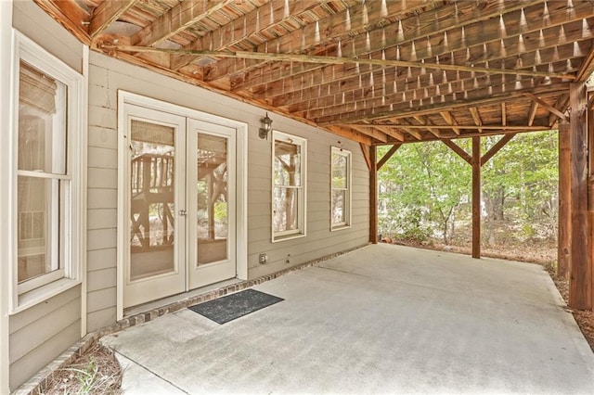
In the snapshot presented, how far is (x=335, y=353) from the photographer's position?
2213 millimetres

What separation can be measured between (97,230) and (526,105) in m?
6.07

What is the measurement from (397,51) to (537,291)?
3728 mm

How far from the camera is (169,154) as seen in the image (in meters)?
3.13

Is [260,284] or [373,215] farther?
[373,215]

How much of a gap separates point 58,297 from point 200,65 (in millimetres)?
2631

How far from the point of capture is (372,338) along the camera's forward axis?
247cm

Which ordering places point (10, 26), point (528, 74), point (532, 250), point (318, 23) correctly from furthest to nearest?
point (532, 250) > point (528, 74) > point (318, 23) > point (10, 26)

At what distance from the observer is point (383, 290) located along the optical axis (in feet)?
12.5

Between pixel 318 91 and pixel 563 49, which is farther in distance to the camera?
pixel 318 91

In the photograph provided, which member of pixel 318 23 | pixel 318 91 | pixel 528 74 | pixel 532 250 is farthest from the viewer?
pixel 532 250

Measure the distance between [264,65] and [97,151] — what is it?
197cm

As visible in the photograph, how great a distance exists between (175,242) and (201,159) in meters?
1.04

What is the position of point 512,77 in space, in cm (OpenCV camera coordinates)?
(255, -142, 328)

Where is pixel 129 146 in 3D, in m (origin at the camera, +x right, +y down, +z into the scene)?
(-1.69, -0.52, 2.79)

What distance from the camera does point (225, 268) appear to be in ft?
12.4

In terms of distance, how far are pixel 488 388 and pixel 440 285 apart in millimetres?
2413

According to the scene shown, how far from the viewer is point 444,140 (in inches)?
247

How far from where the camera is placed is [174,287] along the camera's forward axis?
318cm

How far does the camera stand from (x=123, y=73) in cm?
265

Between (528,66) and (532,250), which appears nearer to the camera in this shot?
(528,66)

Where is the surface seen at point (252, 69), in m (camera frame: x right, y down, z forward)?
(-0.52, -1.53, 3.29)

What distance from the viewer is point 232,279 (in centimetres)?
385
